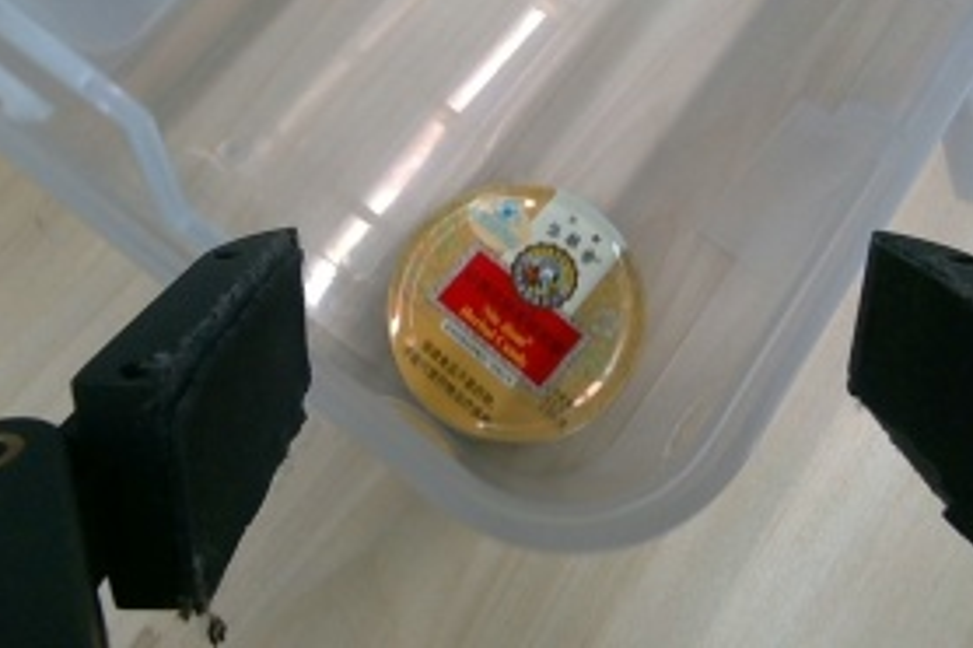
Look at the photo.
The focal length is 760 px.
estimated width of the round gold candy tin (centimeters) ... 6.8
